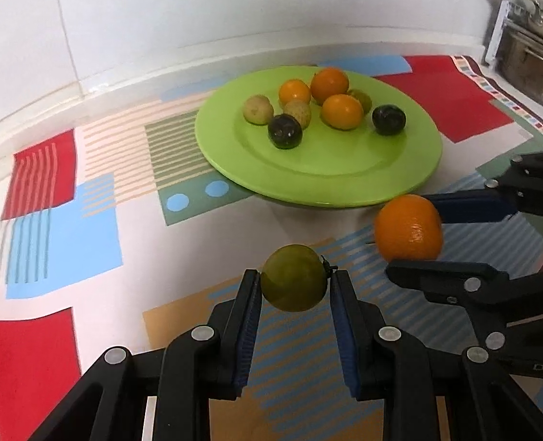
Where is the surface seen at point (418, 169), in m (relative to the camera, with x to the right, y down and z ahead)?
(0.112, -0.038, 0.203)

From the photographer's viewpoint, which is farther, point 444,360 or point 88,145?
point 88,145

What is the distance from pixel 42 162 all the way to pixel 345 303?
311mm

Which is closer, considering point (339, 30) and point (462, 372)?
point (462, 372)

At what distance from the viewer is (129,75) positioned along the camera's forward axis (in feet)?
0.863

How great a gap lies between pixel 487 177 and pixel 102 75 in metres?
0.405

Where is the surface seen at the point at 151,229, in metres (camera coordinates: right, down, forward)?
(-0.084, 0.007, 0.194)

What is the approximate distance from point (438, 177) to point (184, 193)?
0.686 feet

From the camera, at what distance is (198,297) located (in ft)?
0.536

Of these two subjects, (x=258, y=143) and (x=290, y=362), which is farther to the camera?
(x=258, y=143)

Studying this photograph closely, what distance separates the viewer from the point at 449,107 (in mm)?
303

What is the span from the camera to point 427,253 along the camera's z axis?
0.132 meters

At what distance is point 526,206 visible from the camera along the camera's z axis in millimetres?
112

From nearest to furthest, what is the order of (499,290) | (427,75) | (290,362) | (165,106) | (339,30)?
(499,290) < (290,362) < (165,106) < (339,30) < (427,75)

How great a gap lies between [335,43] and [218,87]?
16.3 cm

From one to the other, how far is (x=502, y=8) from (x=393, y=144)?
1.623ft

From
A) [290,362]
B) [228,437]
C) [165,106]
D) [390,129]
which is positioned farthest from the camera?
[165,106]

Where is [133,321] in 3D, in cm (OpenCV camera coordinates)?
(-8.1, 5.9, 15.3)

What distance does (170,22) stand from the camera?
24.2cm

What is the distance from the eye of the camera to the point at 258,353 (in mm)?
143

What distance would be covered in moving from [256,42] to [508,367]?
35.8 cm

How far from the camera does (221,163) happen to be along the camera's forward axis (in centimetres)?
20.4

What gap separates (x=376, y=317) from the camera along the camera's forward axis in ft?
0.297
